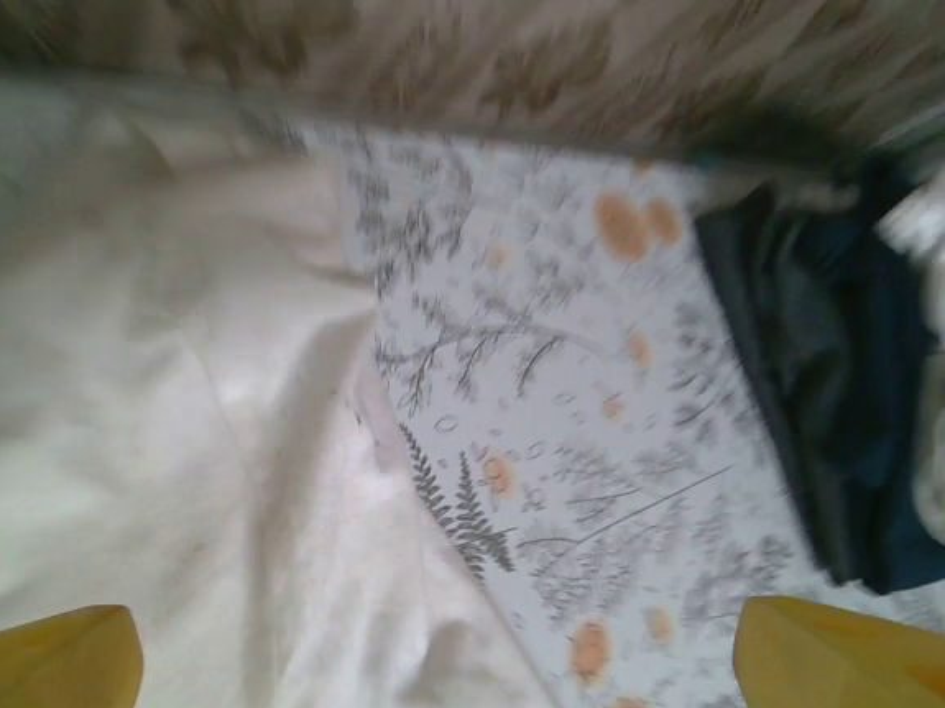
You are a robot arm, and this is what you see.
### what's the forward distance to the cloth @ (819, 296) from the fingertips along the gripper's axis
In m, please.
0.263 meters

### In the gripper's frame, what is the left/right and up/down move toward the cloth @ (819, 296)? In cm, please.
Right 21.0 centimeters / down 3.0 centimeters

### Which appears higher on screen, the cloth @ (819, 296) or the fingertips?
The cloth @ (819, 296)

